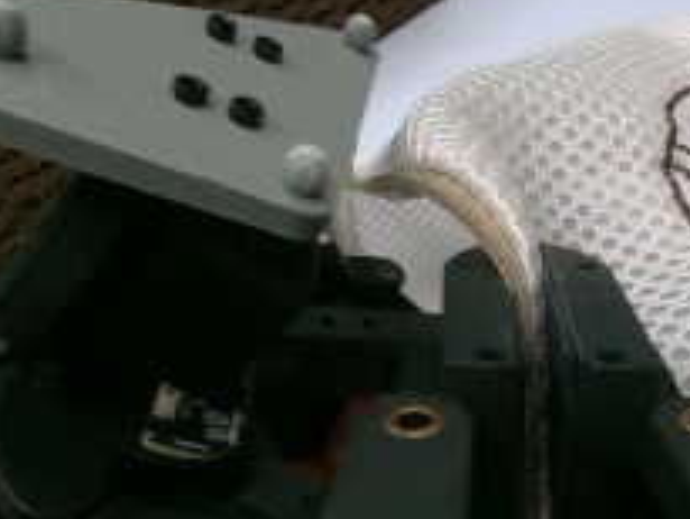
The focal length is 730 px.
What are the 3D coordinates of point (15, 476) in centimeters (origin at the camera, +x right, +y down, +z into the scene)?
(-4.4, 3.0, 10.7)

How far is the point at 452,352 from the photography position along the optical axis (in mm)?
79

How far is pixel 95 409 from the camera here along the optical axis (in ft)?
0.381

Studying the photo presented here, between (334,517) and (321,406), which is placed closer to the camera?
(334,517)

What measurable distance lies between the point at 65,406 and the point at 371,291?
8.1 cm

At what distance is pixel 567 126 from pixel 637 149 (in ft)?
0.061

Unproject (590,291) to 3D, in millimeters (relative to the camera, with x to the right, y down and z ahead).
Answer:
(31, 4, 89)

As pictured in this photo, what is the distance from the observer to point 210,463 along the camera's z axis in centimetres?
11.6

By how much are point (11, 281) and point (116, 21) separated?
36mm

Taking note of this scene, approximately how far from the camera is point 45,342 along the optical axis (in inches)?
4.14

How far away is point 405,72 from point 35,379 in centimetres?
32.5

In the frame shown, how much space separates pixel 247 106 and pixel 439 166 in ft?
0.147

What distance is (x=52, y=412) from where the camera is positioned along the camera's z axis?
115 mm

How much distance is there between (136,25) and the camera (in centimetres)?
10.1

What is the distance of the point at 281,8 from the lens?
39.9cm

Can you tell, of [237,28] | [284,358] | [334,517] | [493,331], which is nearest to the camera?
[334,517]

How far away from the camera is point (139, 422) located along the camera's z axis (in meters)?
0.116

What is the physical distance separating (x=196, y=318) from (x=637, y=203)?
10.7 centimetres

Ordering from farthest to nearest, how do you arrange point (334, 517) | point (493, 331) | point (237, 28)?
point (237, 28), point (493, 331), point (334, 517)

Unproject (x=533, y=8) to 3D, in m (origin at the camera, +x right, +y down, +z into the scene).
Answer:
(0.113, -0.150, 0.430)

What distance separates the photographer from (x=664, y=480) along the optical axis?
0.062 m

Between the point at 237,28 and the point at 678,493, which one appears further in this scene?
the point at 237,28

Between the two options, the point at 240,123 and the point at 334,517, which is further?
the point at 240,123
